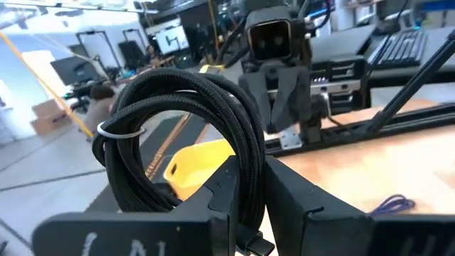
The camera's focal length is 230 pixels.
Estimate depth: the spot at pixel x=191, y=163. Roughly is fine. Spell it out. Sixty-two centimetres
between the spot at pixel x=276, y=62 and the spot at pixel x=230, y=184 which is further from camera The spot at pixel x=276, y=62
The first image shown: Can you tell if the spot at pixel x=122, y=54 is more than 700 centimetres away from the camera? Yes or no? No
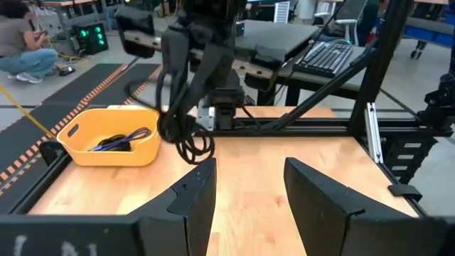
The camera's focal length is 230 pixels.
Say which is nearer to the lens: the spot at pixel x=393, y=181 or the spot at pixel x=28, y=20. The spot at pixel x=393, y=181
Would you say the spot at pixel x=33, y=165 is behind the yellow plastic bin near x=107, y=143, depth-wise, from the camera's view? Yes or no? Yes
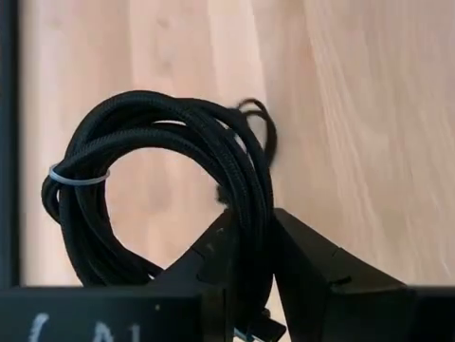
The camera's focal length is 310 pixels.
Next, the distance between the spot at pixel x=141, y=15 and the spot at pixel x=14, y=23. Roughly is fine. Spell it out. Eighteen centimetres
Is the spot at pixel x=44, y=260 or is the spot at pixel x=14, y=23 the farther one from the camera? The spot at pixel x=14, y=23
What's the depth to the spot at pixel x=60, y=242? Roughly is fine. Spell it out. Thirty-three centimetres
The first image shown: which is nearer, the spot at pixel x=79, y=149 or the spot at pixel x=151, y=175 The spot at pixel x=151, y=175
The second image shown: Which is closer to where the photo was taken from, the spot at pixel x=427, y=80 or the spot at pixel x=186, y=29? The spot at pixel x=186, y=29
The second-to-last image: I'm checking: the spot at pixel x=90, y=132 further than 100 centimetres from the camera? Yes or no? No
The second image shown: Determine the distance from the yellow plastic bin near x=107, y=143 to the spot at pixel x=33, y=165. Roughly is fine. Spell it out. One hundred sixty-nine centimetres
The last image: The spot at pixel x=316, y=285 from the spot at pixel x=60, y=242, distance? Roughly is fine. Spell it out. Thirty-four centimetres
